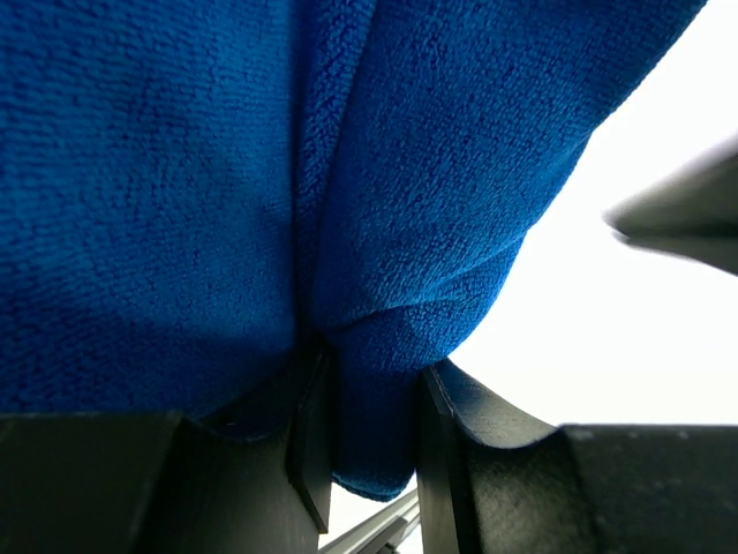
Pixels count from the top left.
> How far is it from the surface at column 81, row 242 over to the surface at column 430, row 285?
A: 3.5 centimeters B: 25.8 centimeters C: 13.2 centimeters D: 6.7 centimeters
D
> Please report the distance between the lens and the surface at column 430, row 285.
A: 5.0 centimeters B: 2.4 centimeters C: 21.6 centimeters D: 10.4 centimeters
D
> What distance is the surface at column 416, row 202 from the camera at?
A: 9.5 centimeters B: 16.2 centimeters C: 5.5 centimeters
A
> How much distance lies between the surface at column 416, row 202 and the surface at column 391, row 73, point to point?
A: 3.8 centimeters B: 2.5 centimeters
B
